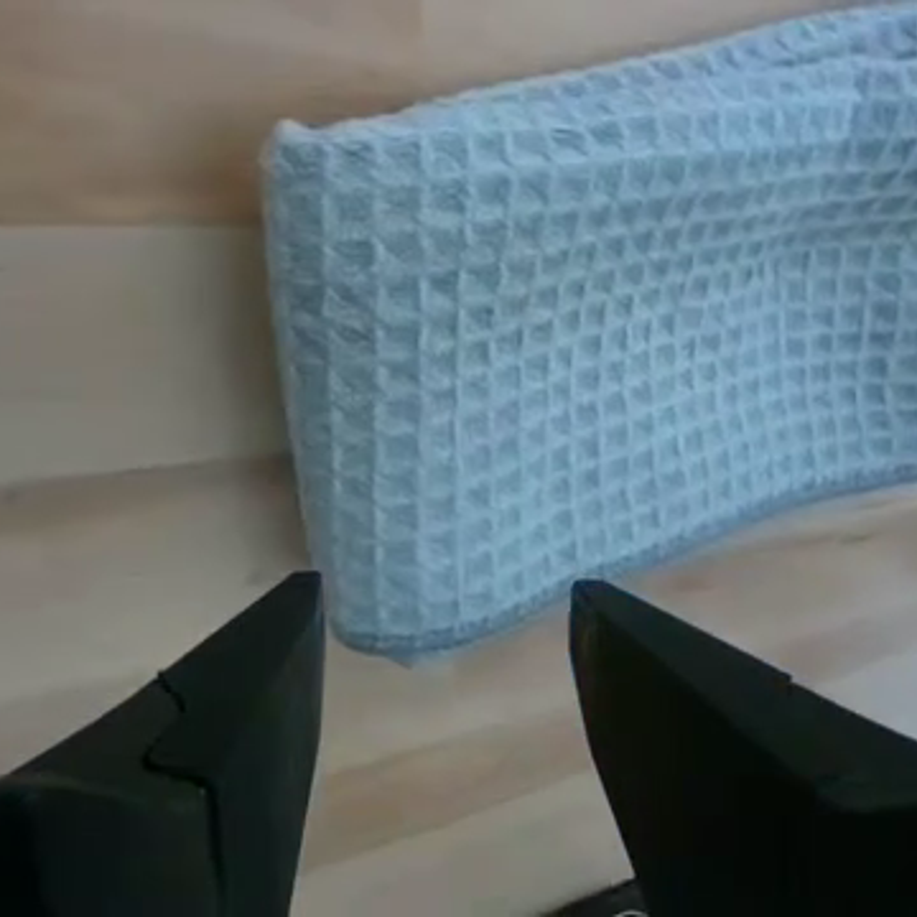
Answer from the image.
Would swinging the camera right bring the towel at (625, 263) closer to the middle of the image? Format: JSON
Answer: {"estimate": "yes"}
In a 1x2 grid whose cells are indexed by increasing x, which cell contains the towel at (625, 263), column 1 or column 0? Format: JSON
Answer: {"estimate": "column 1"}
